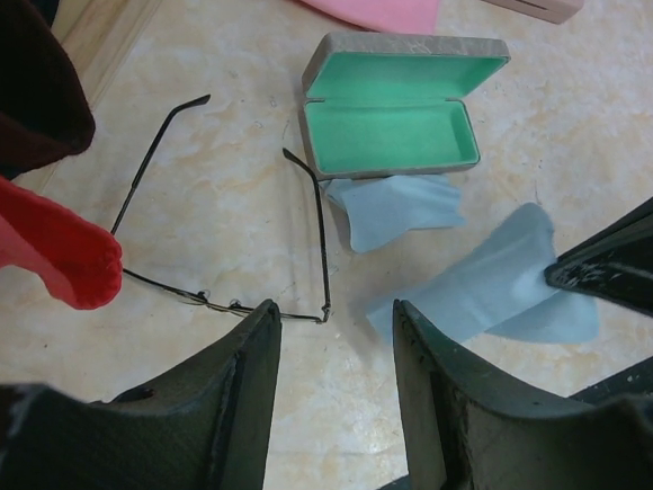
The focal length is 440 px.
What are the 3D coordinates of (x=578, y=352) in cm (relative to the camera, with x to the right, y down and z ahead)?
(23.7, 10.1, 40.4)

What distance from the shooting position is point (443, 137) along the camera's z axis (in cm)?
40.9

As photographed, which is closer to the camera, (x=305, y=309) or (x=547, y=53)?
(x=305, y=309)

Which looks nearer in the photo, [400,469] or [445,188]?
[400,469]

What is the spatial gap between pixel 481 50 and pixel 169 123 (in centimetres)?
24.4

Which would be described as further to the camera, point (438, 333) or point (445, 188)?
point (445, 188)

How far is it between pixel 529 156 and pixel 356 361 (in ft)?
0.917

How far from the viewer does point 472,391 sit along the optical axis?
0.073 meters

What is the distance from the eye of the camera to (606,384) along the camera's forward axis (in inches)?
16.22

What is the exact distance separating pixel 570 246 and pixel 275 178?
30.1 centimetres

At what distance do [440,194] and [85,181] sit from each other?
0.918ft

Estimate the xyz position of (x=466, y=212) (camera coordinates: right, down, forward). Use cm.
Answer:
(12.8, -3.0, 40.1)

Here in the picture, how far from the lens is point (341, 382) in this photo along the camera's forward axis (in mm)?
325

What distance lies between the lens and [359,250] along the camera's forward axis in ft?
1.107

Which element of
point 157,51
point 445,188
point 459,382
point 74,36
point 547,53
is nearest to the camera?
point 459,382

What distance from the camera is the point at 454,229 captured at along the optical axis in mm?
391

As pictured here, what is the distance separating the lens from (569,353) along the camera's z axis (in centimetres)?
40.0

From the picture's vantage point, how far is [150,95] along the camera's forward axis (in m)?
0.332

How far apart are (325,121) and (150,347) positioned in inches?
8.75

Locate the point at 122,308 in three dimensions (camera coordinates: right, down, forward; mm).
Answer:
(-135, 42, 290)

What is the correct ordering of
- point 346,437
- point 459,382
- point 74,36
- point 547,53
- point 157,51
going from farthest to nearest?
point 547,53, point 157,51, point 346,437, point 74,36, point 459,382

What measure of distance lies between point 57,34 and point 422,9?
0.308m

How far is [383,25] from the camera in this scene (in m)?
0.399
